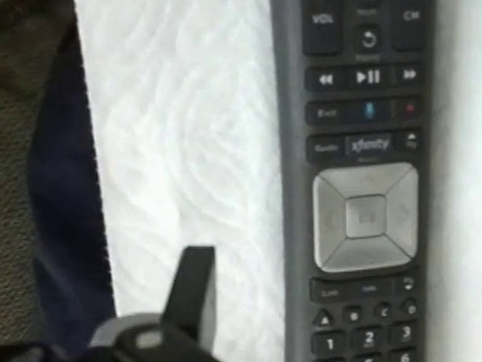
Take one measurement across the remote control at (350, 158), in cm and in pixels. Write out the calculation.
True size ~ 4.5 cm
Endpoints: (282, 158), (427, 158)
Size in pixels = 427 - 282 = 145 px
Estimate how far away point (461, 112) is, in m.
0.221
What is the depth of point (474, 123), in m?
0.222
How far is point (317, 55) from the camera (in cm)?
19.6
